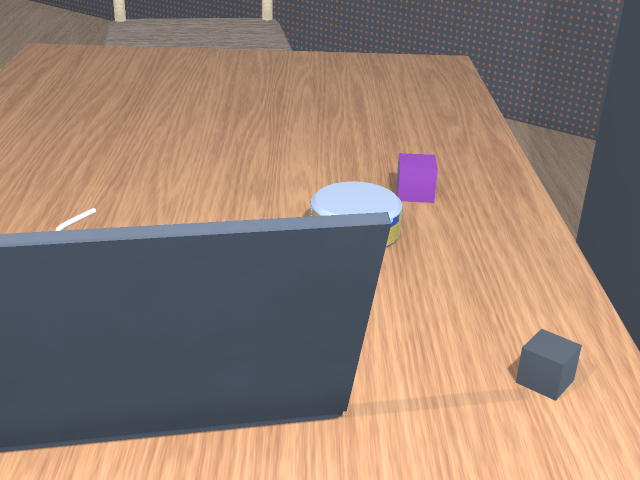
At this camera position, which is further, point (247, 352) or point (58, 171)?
point (58, 171)

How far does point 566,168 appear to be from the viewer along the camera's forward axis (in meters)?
2.572

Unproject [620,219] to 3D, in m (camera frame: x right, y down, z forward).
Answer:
(0.465, -0.032, 1.298)

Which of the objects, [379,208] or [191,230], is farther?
[379,208]

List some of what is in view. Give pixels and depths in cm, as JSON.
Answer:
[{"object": "cube", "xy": [416, 177], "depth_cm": 84.1}]

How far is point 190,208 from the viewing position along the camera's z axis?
82.5 centimetres

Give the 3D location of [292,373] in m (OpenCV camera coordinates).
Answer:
(-0.017, 0.081, 0.506)

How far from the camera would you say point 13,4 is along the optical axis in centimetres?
417.7

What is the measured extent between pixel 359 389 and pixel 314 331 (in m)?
0.126

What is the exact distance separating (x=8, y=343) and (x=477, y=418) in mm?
303

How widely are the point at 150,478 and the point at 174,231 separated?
18.7 cm

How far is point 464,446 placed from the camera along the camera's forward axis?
538 mm

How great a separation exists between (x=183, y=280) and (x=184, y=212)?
15.89 inches

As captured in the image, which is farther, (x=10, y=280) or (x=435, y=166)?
(x=435, y=166)

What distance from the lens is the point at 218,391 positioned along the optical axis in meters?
0.508

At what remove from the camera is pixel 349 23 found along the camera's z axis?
3.185m

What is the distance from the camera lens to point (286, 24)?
3362 mm

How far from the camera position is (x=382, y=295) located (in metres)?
0.695
